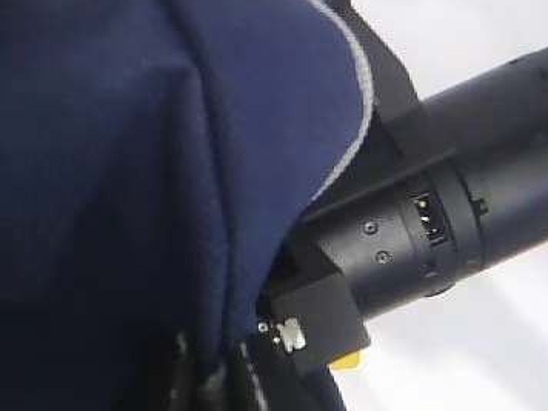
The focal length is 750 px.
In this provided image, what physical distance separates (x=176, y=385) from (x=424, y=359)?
1.241 feet

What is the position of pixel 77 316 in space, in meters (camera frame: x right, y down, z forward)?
(-0.031, 0.018, 0.119)

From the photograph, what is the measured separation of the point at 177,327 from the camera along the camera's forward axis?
11.2cm

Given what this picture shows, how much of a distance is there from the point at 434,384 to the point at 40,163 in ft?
1.24

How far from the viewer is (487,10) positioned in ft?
2.14

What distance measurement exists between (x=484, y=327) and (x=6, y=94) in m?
0.43

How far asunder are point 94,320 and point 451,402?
14.61 inches

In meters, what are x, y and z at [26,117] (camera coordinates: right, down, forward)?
(-0.038, -0.013, 0.113)

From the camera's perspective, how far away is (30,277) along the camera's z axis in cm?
11.8

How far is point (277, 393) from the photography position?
0.312 ft

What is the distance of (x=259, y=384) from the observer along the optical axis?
9.7 centimetres

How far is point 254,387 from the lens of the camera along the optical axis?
0.10 m

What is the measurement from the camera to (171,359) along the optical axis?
0.336ft

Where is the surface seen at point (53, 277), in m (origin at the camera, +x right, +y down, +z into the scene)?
(-0.035, 0.012, 0.119)

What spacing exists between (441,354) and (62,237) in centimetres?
38.1

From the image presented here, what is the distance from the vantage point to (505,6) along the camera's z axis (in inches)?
26.37

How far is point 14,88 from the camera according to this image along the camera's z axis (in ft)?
0.37
